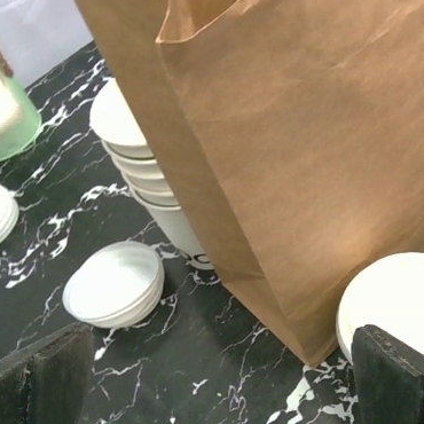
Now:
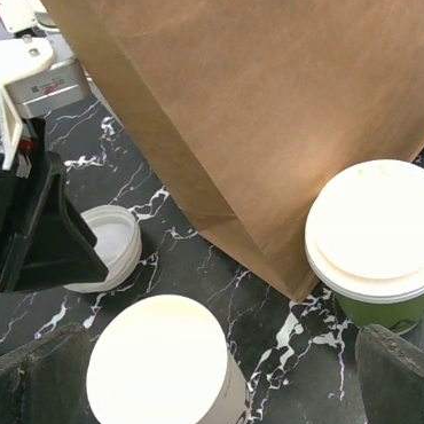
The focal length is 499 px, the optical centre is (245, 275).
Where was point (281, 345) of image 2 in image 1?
[290, 409]
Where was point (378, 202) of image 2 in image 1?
[415, 294]
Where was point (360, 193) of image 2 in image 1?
[398, 282]
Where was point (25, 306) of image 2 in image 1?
[36, 326]
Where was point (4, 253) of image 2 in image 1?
moved
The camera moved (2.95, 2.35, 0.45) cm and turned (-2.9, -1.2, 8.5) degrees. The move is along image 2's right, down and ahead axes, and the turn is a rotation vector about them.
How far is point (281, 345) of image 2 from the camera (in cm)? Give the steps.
In image 1: (290, 409)
Lens distortion: small
Without the rotation = (290, 409) rotated by (2.9, 1.2, -8.5) degrees = (317, 374)
Disparity in x = 317 - 281 = 36 px
Pixels from centre = 317 - 245 = 72 px
Depth = (focal length * move right - pixels from centre * move ahead) / disparity = (499 * 2.95 - 72 * 0.45) / 36 = (1472.05 - 32.4) / 36 = 1439.65 / 36 = 40.0 cm
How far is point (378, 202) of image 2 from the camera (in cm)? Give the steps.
In image 1: (415, 294)
Lens distortion: small
Without the rotation = (415, 294) rotated by (2.9, 1.2, -8.5) degrees = (426, 243)
Disparity in x = 426 - 378 = 48 px
Pixels from centre = 426 - 245 = 181 px
Depth = (focal length * move right - pixels from centre * move ahead) / disparity = (499 * 2.95 - 181 * 0.45) / 48 = (1472.05 - 81.45) / 48 = 1390.6 / 48 = 29.0 cm
